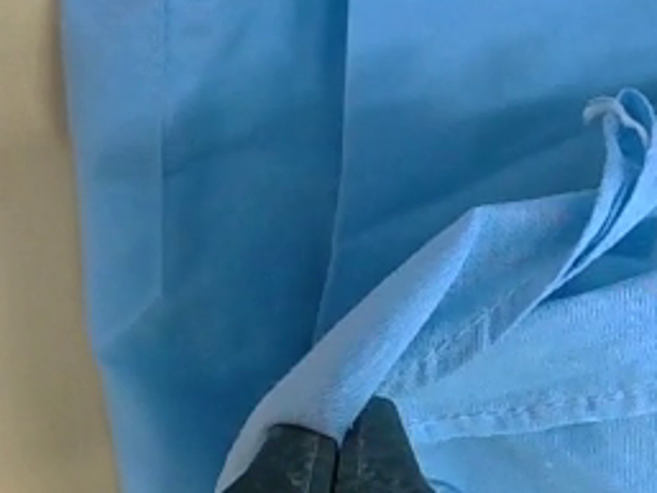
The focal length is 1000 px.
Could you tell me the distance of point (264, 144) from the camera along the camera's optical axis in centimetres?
19.6

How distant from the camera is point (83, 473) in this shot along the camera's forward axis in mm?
221

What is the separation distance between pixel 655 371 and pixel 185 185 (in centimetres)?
9.3

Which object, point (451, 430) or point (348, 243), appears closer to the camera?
point (451, 430)

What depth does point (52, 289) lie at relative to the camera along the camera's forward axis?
20.0 centimetres

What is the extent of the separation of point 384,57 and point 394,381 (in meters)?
0.073

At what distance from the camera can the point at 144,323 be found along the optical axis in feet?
0.659

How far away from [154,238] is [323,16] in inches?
2.08

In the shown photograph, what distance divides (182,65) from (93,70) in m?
0.016

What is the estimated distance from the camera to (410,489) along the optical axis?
0.101 m

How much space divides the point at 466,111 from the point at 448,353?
0.072 meters

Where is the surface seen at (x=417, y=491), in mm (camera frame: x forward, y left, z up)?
(100, -9, -25)

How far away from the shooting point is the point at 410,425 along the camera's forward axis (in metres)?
0.157

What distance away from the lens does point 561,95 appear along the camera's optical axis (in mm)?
221

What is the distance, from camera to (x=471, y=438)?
0.543 ft

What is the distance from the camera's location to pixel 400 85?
0.201 metres

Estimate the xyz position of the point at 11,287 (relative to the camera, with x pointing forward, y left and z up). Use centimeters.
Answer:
(19.6, 6.1, -0.8)

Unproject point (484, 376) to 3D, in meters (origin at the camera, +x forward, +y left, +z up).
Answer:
(0.157, -0.025, -0.021)

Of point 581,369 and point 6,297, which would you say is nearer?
point 581,369

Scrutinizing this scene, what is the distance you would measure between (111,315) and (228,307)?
2.3 centimetres
